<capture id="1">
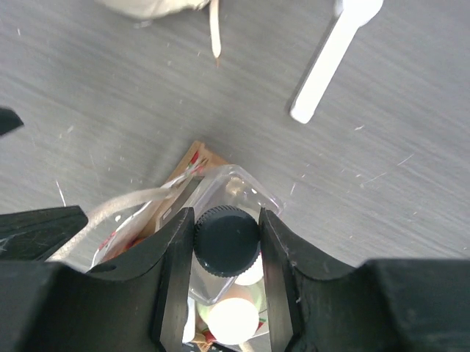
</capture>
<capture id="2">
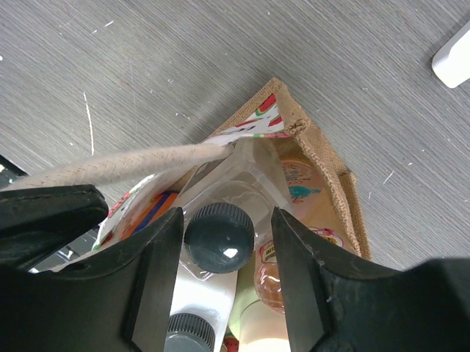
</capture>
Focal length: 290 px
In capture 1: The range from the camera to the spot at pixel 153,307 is 0.069 metres.
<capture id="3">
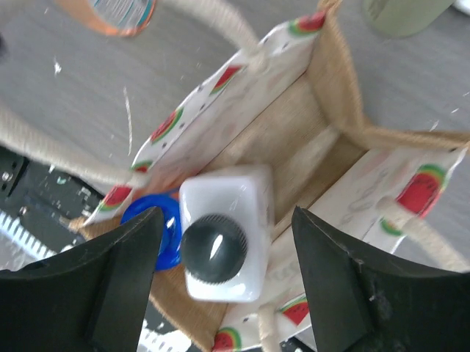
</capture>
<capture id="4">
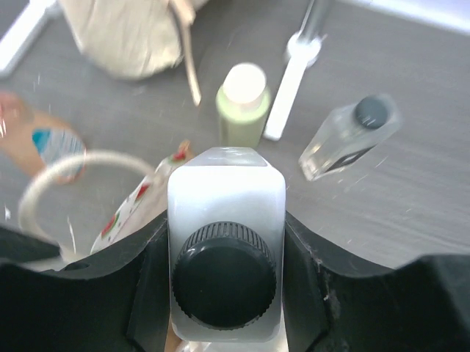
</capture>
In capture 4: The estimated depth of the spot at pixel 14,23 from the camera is 0.548 metres.
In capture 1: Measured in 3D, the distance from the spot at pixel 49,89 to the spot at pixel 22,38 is 0.071 metres.
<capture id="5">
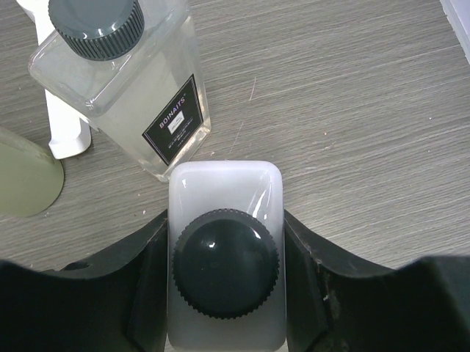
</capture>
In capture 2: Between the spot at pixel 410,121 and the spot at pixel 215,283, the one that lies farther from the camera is the spot at pixel 410,121.
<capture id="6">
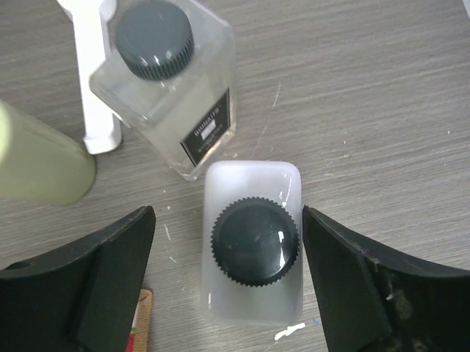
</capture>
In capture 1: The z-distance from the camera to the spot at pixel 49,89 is 0.384 metres.
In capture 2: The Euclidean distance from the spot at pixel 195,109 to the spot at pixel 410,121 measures 0.217 metres.
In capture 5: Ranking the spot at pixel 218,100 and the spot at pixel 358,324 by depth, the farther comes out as the spot at pixel 218,100.
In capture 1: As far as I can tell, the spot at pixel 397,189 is 0.449 metres from the camera.
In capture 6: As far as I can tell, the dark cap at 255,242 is 0.112 metres from the camera.
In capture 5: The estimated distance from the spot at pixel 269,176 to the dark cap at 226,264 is 0.040 metres.
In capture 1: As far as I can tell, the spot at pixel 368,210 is 0.448 metres from the camera.
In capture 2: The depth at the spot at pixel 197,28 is 0.275 metres.
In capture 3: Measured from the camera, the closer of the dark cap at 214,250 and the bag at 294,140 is the dark cap.
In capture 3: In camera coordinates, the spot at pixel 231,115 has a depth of 0.263 metres.
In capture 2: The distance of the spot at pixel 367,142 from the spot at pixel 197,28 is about 0.204 metres.
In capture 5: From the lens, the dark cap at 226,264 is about 0.096 metres away.
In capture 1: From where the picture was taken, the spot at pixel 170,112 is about 0.403 metres away.
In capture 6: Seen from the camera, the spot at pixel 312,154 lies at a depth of 0.301 metres.
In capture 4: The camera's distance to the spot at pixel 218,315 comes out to 0.096 metres.
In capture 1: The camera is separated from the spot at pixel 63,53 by 0.381 metres.
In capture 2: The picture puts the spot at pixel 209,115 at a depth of 0.300 metres.
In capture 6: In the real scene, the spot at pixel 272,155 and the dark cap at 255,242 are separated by 0.198 metres, point to point.
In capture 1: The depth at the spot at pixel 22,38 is 0.375 metres.
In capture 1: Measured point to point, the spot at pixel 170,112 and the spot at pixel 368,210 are 0.335 metres apart.
